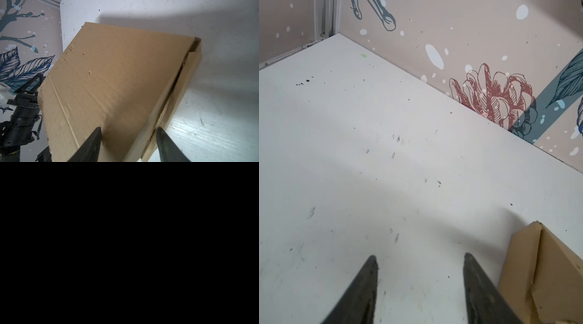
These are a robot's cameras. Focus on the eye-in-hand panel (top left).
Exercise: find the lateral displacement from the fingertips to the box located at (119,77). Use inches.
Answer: 0.4 inches left
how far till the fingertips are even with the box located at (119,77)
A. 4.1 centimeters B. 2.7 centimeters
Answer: A
